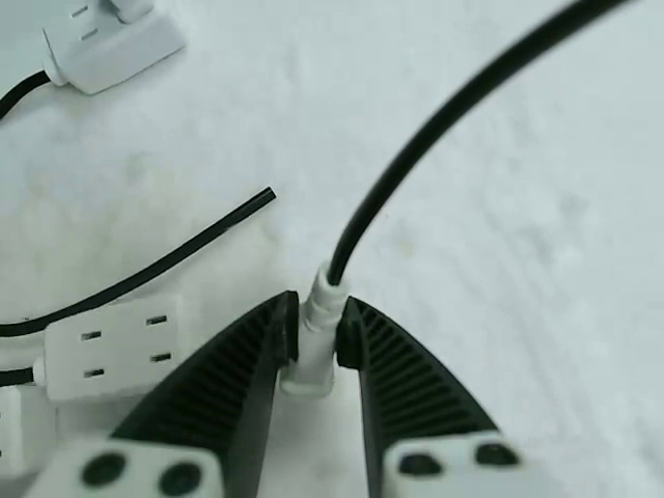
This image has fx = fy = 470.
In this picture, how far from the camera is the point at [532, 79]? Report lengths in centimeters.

Its depth is about 17.0 cm.

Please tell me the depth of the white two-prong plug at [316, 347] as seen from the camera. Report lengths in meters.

That's 0.132 m.

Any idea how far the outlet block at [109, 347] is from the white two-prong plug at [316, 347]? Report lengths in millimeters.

Around 68 mm.

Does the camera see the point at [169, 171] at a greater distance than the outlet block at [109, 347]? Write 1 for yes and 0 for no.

1

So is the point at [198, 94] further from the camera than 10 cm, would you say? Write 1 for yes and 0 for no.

1

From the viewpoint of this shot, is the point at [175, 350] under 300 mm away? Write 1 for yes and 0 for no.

1

